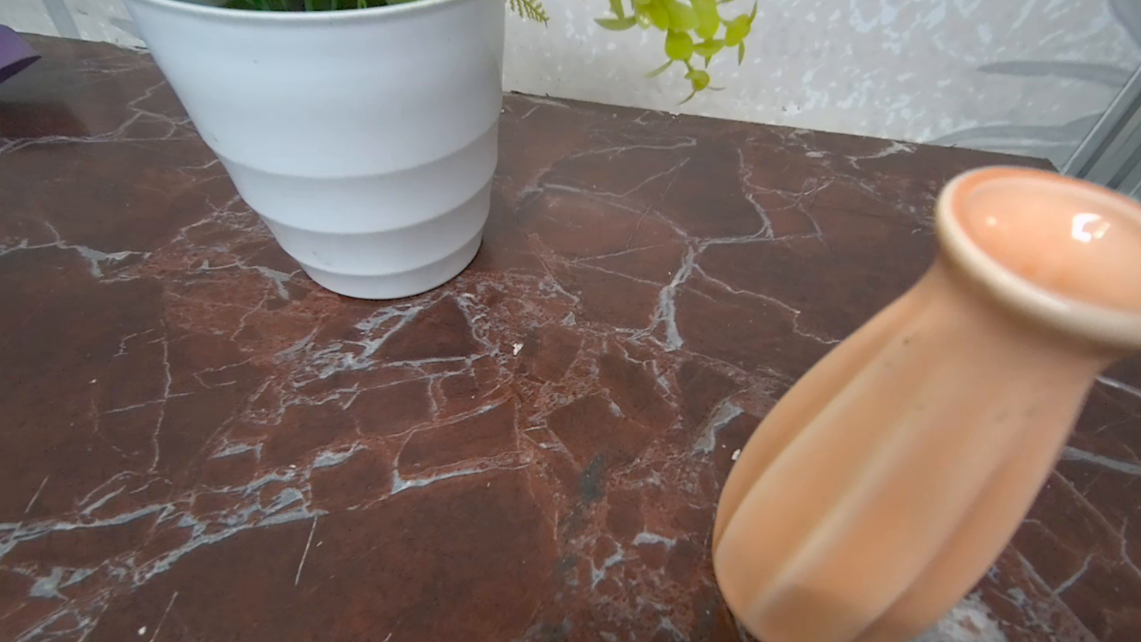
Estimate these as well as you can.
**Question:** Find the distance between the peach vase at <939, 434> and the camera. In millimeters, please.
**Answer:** 91mm from the camera.

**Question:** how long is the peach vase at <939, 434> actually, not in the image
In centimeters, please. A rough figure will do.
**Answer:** I'd guess 12cm.

